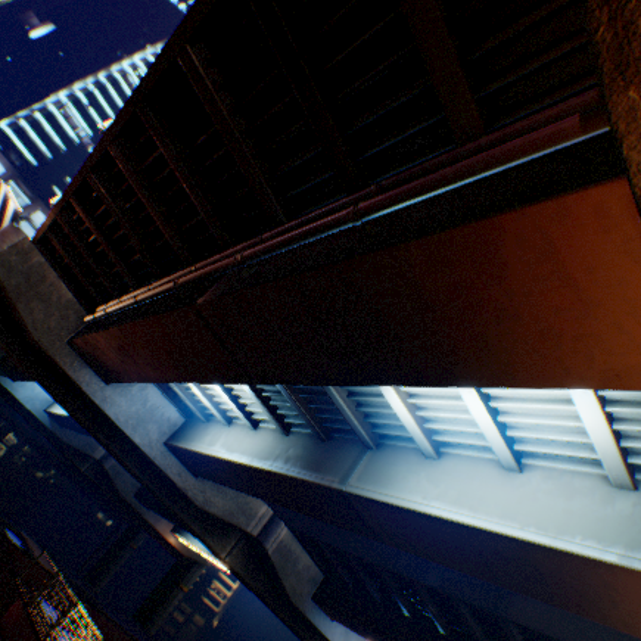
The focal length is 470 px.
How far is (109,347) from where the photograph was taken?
14.0 metres

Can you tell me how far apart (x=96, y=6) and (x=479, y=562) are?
72908mm

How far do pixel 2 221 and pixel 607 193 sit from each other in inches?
1272

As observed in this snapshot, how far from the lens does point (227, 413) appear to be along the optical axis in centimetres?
1644

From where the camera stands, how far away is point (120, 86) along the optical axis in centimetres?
5998

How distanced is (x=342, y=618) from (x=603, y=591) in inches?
697

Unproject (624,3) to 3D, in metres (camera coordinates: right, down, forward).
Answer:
(1.41, -1.47, 2.42)

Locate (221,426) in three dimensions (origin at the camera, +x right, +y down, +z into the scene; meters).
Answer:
(-3.64, 3.93, 16.78)

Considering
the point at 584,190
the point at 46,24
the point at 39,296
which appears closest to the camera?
the point at 584,190

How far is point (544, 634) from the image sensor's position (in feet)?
43.1

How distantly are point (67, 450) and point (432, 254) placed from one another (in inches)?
1740

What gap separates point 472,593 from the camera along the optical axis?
15.1 metres

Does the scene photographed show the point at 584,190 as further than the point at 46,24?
No

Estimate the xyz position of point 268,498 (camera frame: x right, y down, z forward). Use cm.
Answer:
(-171, 586, 1492)

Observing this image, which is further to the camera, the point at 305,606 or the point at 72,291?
the point at 305,606

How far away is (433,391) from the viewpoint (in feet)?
29.8

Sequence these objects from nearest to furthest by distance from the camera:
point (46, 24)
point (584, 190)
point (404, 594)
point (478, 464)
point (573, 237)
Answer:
point (584, 190)
point (573, 237)
point (478, 464)
point (404, 594)
point (46, 24)

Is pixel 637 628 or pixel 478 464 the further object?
pixel 478 464

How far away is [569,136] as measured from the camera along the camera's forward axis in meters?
4.04

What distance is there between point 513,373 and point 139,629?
44.2 metres

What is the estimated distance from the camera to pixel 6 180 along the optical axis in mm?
50338

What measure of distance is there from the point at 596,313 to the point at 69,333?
55.4 feet

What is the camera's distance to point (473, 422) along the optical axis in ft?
29.5
